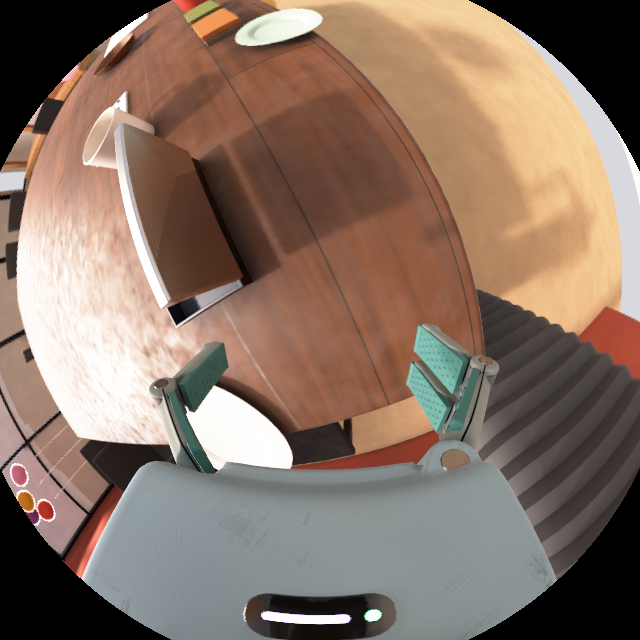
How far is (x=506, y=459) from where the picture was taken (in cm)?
15.3

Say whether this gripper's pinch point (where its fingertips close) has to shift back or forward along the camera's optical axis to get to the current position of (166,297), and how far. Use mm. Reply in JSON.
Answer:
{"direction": "back", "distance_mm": 23}

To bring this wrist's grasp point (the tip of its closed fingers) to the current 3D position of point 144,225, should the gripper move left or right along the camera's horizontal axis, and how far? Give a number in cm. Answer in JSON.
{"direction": "left", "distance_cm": 11.4}

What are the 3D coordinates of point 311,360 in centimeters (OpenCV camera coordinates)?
(-1.1, 5.3, 27.6)

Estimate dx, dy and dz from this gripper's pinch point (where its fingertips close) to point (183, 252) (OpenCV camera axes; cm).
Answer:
(-10.1, -7.3, 0.1)

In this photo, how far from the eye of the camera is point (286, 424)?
0.321 metres

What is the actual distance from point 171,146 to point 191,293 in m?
0.180

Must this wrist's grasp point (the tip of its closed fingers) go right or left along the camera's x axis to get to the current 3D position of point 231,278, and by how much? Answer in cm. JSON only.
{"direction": "left", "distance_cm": 8.3}

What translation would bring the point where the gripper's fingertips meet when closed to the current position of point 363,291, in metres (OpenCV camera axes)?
(0.051, -0.056, 0.112)

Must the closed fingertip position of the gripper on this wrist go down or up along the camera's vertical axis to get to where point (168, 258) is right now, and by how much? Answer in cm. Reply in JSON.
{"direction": "up", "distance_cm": 6.4}

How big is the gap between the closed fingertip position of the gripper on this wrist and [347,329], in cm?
13.4

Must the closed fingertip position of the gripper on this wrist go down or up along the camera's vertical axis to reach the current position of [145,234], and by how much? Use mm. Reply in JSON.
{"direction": "up", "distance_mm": 78}

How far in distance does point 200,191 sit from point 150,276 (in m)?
0.133

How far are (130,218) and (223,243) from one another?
105 millimetres

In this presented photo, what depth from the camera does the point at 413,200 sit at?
20.0cm

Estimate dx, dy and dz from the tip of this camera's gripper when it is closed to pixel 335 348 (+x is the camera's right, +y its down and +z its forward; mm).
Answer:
(20, 13, 139)

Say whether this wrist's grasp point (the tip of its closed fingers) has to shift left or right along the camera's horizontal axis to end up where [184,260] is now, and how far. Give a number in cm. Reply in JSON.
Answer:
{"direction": "left", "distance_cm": 9.8}

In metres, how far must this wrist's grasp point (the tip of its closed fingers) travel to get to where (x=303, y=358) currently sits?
0.152

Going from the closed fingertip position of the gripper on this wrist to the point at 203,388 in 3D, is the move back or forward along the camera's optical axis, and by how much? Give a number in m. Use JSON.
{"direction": "back", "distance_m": 0.031}

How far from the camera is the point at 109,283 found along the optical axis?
27.6 centimetres
